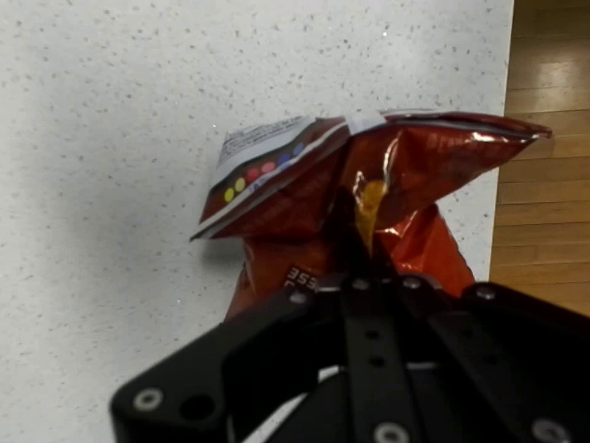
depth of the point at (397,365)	8.8 cm
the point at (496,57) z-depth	25.5 cm
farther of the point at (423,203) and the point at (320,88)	The point at (320,88)
